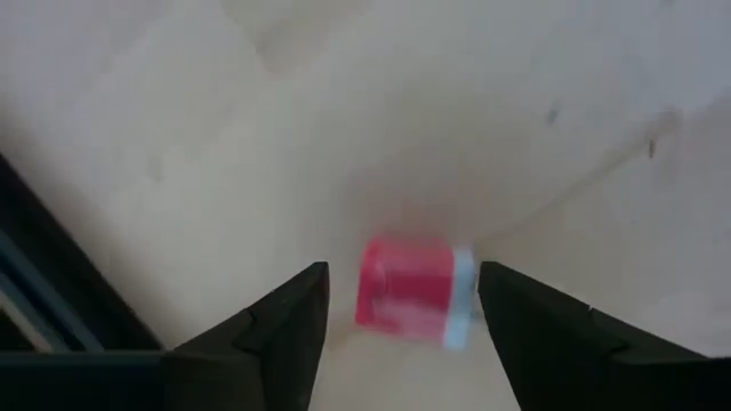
Guess how far the surface at 181,63 is from the lens.
=> approx. 13.3 centimeters
closer one? the surface at 264,128 / the surface at 597,49
=> the surface at 597,49
Looking at this photo, what's the depth of the surface at 388,330?
=> approx. 11.5 centimeters
Which is nearer in depth, the surface at 692,69 or the surface at 393,368?
=> the surface at 692,69
Distance, the surface at 264,128 to the surface at 393,368?
=> approx. 10.6 centimeters
What's the as-the-crow-flies distance from the surface at 597,49 to the surface at 692,69?
=> approx. 2.8 centimeters
